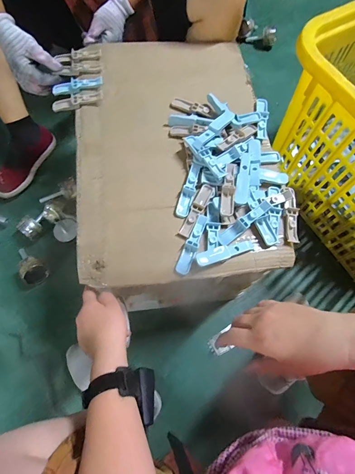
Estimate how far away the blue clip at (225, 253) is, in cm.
42.8
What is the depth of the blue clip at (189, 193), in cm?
47.4
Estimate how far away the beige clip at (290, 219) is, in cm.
47.4
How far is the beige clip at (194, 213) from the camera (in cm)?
46.0
